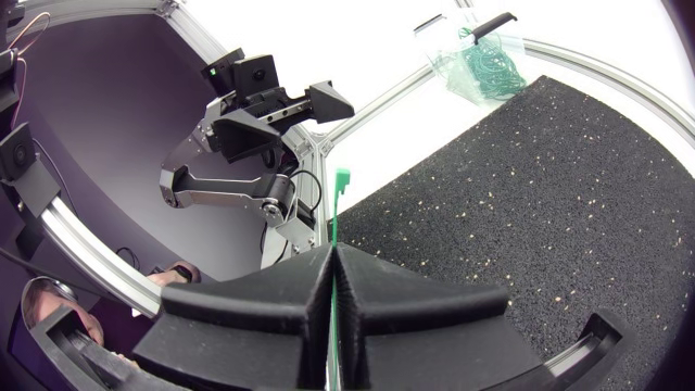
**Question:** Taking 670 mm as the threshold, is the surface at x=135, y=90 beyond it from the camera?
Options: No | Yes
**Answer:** Yes

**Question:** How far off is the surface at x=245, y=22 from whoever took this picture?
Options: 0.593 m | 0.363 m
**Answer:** 0.593 m

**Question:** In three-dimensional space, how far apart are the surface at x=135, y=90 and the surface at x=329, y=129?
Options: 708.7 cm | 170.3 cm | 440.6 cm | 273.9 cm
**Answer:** 170.3 cm

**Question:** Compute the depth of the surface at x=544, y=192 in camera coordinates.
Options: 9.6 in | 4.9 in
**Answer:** 9.6 in

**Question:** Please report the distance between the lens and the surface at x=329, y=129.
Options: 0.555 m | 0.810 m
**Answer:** 0.810 m

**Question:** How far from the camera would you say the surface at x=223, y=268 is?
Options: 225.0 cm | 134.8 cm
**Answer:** 134.8 cm

